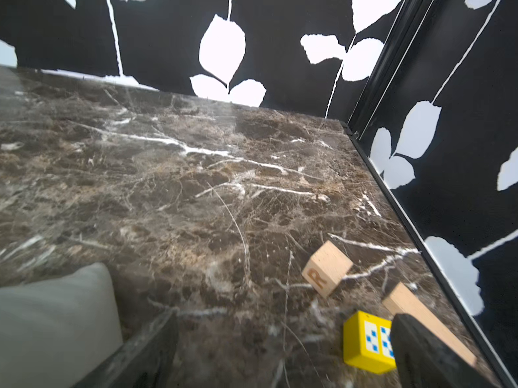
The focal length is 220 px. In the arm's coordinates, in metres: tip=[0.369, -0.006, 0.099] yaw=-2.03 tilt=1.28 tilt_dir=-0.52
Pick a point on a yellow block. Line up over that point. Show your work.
Yellow block: at (366, 341)
Where the gripper would land: (255, 371)
Offset right in the image ≈ 0.077 m
Offset up in the image ≈ 0.016 m
Image right, in the arm's axes = (cos(yaw), sin(yaw)) = (cos(-2.03), sin(-2.03)) = (-0.443, -0.896)
Image up, in the arm's axes = (-sin(yaw), cos(yaw)) = (0.896, -0.443)
Move = offset right × image right + offset up × image up = 0.077 × (-0.443, -0.896) + 0.016 × (0.896, -0.443) = (-0.020, -0.076) m
Target = tip + move = (0.369, -0.006) + (-0.020, -0.076) = (0.349, -0.082) m
Distance to move = √((-0.020)² + (-0.076)²) = 0.079 m
Lined up to begin with (within 0.02 m)? 0.079 ≥ 0.02, so no
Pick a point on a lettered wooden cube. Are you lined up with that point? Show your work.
Lettered wooden cube: at (327, 272)
Where the gripper would land: (255, 371)
Offset right in the image ≈ 0.053 m
Offset up in the image ≈ 0.064 m
Image right, in the arm's axes = (cos(yaw), sin(yaw)) = (cos(-2.03), sin(-2.03)) = (-0.443, -0.896)
Image up, in the arm's axes = (-sin(yaw), cos(yaw)) = (0.896, -0.443)
Move = offset right × image right + offset up × image up = 0.053 × (-0.443, -0.896) + 0.064 × (0.896, -0.443) = (0.034, -0.076) m
Target = tip + move = (0.369, -0.006) + (0.034, -0.076) = (0.403, -0.082) m
Distance to move = √(0.034² + (-0.076)²) = 0.083 m
Lined up (within 0.02 m)? 0.083 ≥ 0.02, so no
